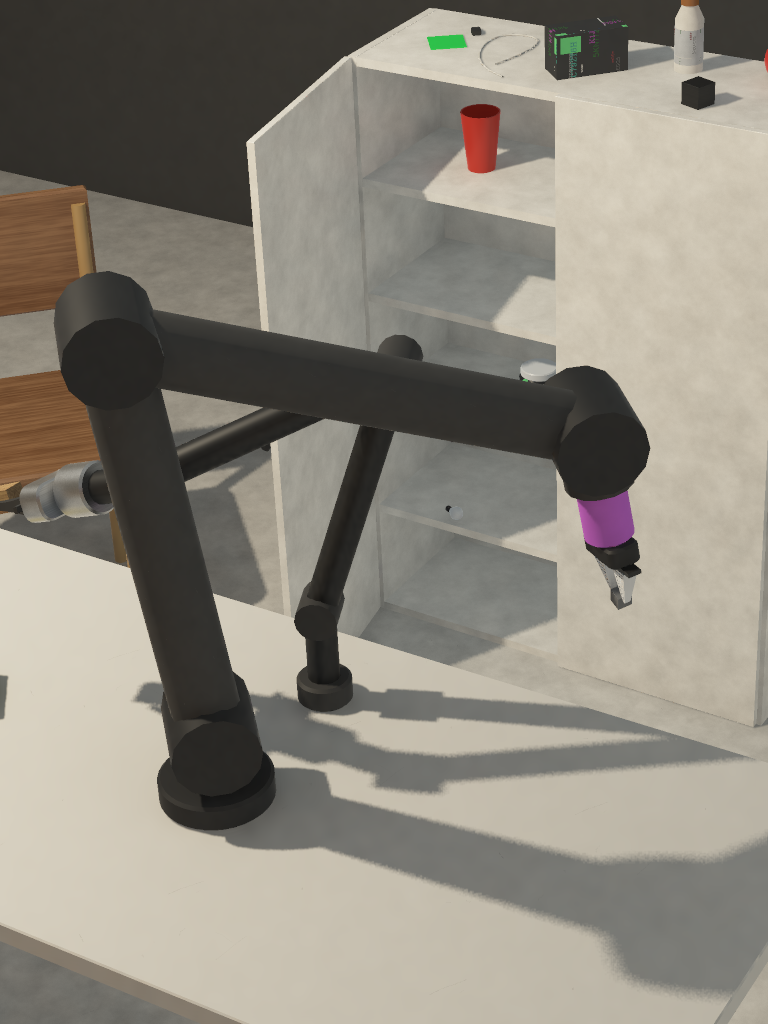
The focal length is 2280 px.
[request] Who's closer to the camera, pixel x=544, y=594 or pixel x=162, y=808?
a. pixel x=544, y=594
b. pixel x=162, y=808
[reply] b
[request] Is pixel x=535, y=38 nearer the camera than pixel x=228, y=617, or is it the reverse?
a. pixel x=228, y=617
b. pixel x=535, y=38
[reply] a
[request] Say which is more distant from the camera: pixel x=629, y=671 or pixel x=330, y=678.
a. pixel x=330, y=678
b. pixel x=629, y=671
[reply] b
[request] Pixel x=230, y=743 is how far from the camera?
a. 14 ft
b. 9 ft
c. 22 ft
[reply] b
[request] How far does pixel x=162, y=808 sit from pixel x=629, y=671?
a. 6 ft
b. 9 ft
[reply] a
